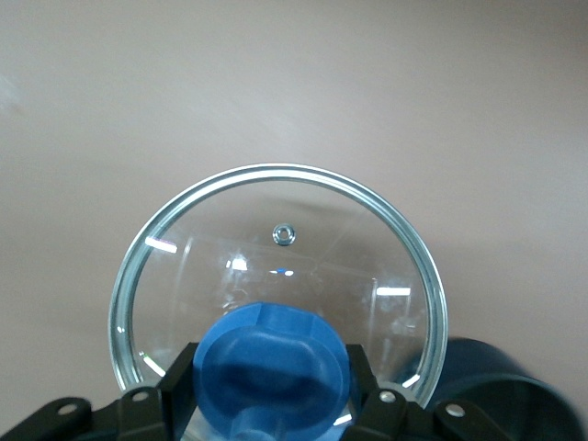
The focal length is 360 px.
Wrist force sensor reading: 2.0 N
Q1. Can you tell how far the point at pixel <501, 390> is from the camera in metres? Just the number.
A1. 0.346

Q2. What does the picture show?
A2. A robot gripper is at a clear round lid with a blue knob, above a plain light surface with a dark blue object nearby.

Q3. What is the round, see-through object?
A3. It looks like a glass lid.

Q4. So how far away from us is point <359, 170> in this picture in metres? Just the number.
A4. 0.362

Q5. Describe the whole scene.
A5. A clear round lid with a blue knob sits in front of a black gripper at the bottom of the view. A dark blue, rounded, hollow-looking object is partly visible at the lower right. The background is a plain, light greyish-beige surface.

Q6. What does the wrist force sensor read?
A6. The wrist force sensor reads 2.0 N.

